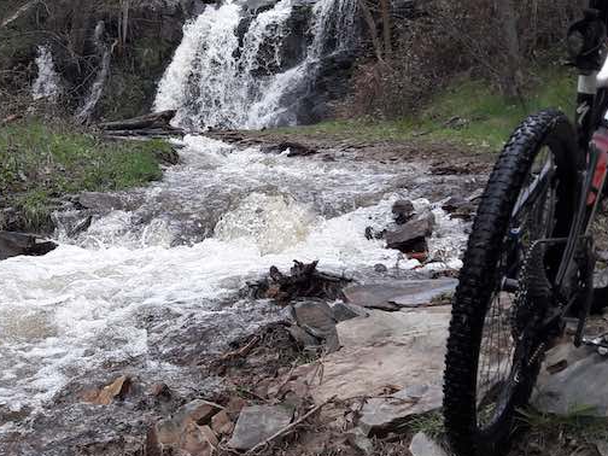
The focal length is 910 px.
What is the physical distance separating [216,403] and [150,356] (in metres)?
1.06

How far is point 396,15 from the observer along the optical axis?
19.8 metres

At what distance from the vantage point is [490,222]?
99.8 inches

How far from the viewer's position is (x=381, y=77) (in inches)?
698

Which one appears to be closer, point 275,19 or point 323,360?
point 323,360

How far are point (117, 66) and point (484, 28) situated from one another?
9.93 metres

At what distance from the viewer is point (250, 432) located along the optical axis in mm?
3568

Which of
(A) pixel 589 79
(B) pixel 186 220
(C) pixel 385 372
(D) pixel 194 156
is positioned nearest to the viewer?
(A) pixel 589 79

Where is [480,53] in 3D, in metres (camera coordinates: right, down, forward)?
(2.80, -2.83, 15.26)

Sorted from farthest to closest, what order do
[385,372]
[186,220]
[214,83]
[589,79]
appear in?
[214,83], [186,220], [385,372], [589,79]

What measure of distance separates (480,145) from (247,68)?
923 cm

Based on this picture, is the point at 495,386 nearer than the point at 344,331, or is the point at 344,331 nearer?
the point at 495,386

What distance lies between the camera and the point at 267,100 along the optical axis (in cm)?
2033

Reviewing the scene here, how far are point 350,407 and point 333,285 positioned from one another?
2.30 metres

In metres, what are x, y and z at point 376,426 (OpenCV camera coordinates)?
(0.24, 0.69, 3.27)

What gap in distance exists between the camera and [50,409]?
439cm

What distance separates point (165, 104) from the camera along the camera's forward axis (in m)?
21.1

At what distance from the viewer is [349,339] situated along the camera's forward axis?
4.30 m

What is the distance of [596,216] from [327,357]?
140cm

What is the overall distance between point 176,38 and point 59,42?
2.93m

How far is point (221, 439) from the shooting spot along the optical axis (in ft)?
12.0

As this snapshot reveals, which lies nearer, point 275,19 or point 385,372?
point 385,372

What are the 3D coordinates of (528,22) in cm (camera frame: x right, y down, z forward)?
(357, -334, 1535)
